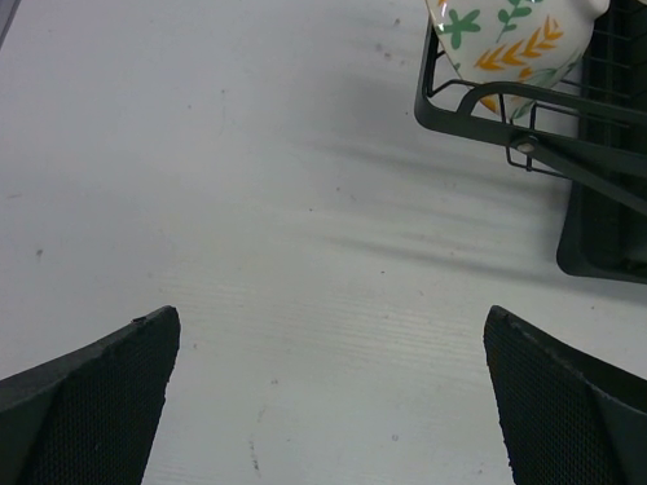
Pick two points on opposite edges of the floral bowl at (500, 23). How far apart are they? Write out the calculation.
Physical span ≈ 8.0 cm
Opposite edges: (430, 16), (598, 16)
Span in pixels = 598 - 430 = 168 px
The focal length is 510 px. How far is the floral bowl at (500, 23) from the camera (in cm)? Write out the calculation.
Distance from the camera = focal length × physical span / span in pixels = 510 × 8.0 / 168 = 24.3 cm
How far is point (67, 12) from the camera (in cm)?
41.2
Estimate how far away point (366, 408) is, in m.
0.358
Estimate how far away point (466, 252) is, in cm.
39.6
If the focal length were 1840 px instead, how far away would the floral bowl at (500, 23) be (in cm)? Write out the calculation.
Distance from the camera = focal length × physical span / span in pixels = 1840 × 8.0 / 168 = 87.6 cm
